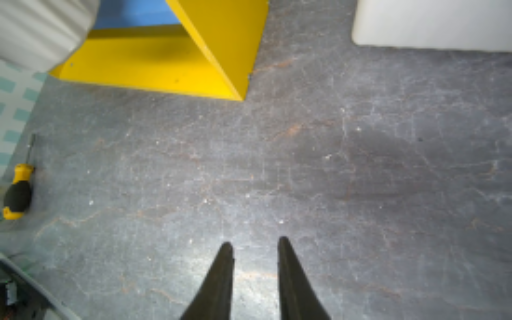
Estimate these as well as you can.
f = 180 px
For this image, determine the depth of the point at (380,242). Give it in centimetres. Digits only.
18.8

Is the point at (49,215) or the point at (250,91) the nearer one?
point at (250,91)

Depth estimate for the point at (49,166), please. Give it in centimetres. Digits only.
39.1

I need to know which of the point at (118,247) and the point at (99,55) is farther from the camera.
point at (99,55)

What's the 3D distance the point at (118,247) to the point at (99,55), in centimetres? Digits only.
39.6

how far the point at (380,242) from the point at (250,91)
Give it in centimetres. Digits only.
24.1

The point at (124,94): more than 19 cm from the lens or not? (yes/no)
Yes.

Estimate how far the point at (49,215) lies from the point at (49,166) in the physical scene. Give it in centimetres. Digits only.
10.4

